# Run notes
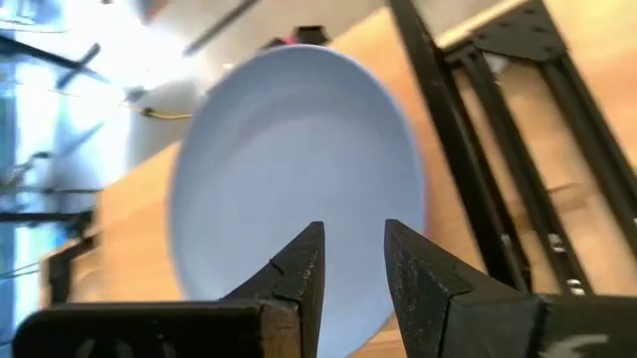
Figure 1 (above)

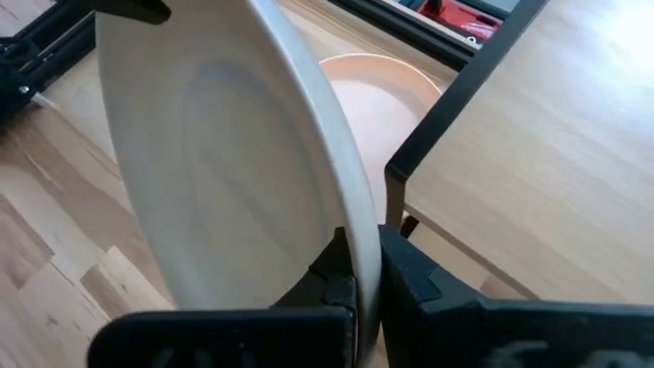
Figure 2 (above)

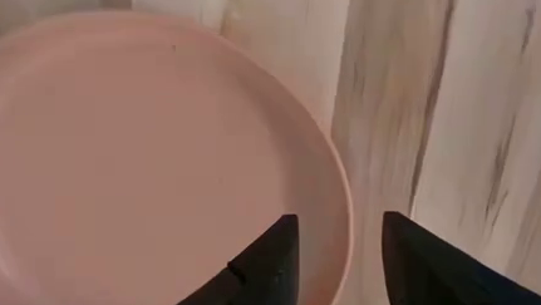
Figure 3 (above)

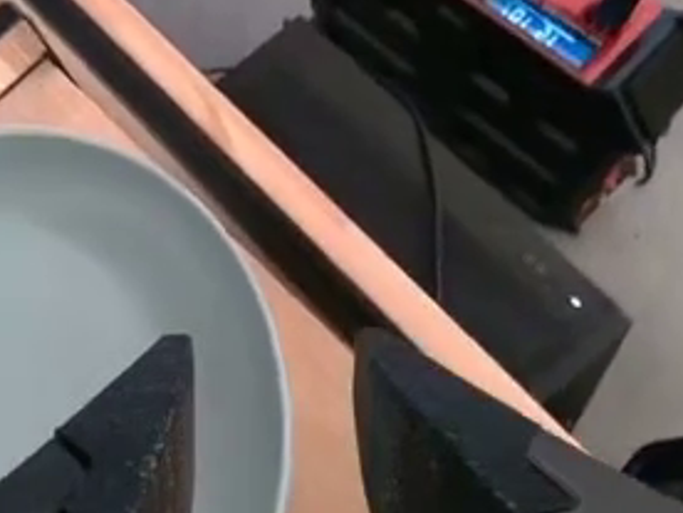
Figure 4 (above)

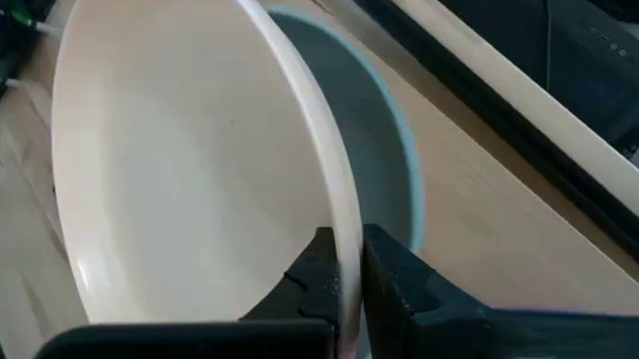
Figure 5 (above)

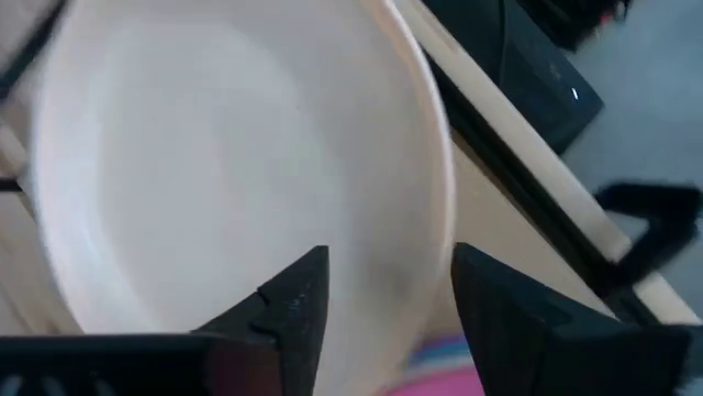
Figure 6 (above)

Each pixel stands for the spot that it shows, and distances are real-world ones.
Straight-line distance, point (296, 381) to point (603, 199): 0.4 m.
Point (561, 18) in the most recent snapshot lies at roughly 0.9 m from the camera.
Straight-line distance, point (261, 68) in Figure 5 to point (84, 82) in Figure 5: 0.1 m.
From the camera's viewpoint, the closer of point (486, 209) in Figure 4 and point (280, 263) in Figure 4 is point (280, 263) in Figure 4.
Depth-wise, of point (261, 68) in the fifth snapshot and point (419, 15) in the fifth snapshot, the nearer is point (261, 68) in the fifth snapshot.
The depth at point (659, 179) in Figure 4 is 1.3 m.
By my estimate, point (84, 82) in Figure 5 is 0.2 m from the camera.
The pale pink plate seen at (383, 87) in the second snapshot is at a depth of 0.4 m.
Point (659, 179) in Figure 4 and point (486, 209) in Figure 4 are 0.6 m apart.
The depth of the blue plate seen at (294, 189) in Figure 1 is 0.2 m.
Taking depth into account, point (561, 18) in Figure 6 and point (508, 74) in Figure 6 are 0.4 m apart.
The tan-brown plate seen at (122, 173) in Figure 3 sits 0.2 m from the camera.
